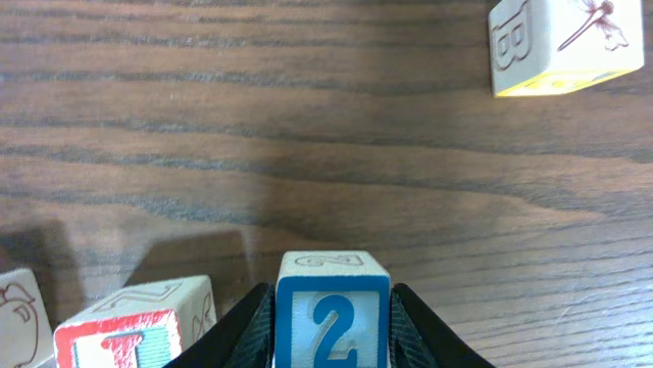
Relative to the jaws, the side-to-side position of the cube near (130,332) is 2 inches to the left.
